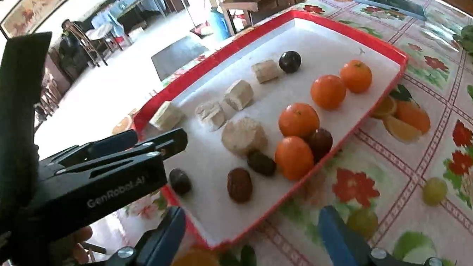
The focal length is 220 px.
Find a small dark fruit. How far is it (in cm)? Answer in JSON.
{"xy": [289, 62], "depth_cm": 23.0}
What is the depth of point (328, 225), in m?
0.097
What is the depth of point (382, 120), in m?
0.188
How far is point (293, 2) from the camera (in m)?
1.186
